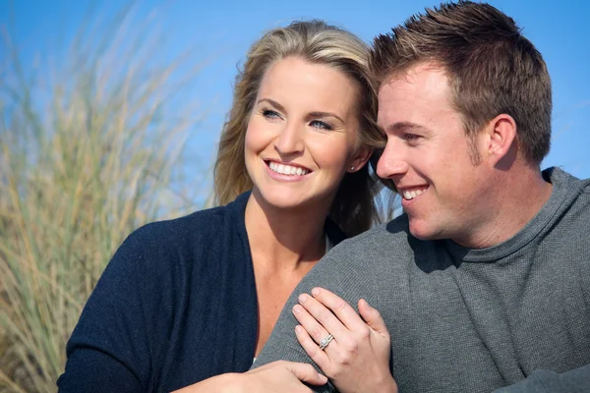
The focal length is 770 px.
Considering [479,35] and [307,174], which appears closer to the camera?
[479,35]

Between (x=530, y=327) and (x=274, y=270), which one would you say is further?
(x=274, y=270)

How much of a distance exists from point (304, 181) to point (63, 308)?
5.90 ft

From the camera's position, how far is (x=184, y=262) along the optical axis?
309 centimetres

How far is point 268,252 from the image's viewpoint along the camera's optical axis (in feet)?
11.3

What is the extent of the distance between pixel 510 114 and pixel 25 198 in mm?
3169

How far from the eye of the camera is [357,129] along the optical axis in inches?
135

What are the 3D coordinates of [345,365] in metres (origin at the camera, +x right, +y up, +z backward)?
(0.17, -0.56, -2.55)

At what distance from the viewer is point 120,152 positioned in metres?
4.85

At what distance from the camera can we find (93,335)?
9.24ft

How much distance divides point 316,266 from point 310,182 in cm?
54

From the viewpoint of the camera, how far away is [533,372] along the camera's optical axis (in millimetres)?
2428

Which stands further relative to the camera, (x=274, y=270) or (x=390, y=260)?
(x=274, y=270)

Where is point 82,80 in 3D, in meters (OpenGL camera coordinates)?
(-1.44, 0.79, -5.24)

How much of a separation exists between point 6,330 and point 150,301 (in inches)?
72.5

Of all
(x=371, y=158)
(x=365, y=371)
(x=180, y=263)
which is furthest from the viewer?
(x=371, y=158)

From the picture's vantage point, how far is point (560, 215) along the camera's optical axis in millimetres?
2693

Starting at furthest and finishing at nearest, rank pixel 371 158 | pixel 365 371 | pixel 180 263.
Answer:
pixel 371 158 > pixel 180 263 > pixel 365 371

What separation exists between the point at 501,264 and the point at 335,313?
1.96 feet

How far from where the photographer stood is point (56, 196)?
467cm

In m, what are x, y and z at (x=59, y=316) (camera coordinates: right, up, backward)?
(-1.29, -0.66, -4.26)

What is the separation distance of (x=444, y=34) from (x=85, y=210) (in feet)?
8.66

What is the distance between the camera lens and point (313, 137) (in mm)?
3264
